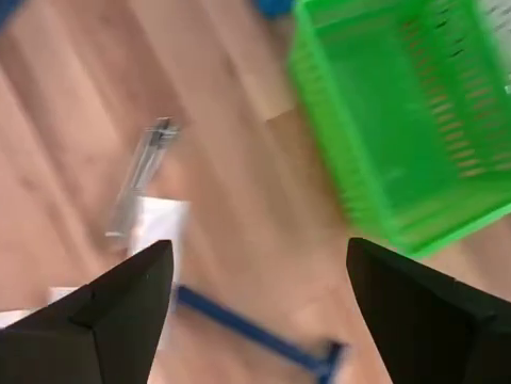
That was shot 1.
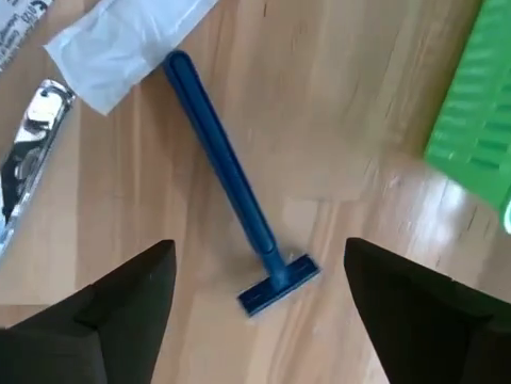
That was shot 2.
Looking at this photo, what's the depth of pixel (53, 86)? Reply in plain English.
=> The range from the camera to pixel (53, 86) is 11.5 cm.
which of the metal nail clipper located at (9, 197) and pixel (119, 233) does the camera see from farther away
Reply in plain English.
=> From the camera's viewpoint, the farther of the metal nail clipper located at (9, 197) and pixel (119, 233) is pixel (119, 233).
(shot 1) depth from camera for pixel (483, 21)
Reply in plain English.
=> From where the picture was taken, pixel (483, 21) is about 20.6 cm away.
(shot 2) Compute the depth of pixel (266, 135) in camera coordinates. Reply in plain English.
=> The photo places pixel (266, 135) at a depth of 14.9 cm.
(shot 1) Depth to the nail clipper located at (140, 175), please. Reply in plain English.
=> The nail clipper located at (140, 175) lies at roughly 20.9 cm from the camera.
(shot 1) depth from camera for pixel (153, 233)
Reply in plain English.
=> The estimated depth of pixel (153, 233) from the camera is 20.6 cm.
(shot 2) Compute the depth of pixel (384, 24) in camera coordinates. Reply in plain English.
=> Pixel (384, 24) is at a depth of 14.9 cm.
